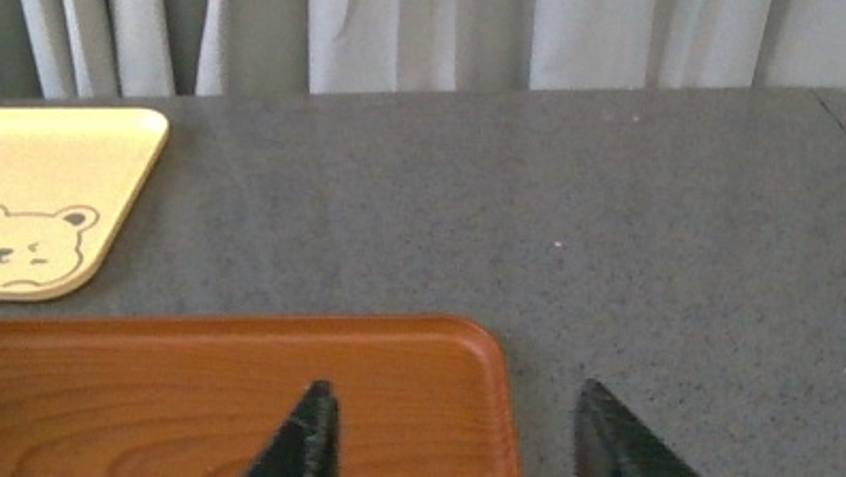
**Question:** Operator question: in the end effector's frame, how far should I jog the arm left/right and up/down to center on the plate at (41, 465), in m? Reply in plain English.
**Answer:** To line the gripper up with the plate at (41, 465) in its own frame, it should move 0.170m to the left and 0.231m down.

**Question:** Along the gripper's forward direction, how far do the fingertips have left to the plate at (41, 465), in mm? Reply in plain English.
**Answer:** Depth-wise, along the approach, the plate at (41, 465) lies in front of the fingers by 208mm.

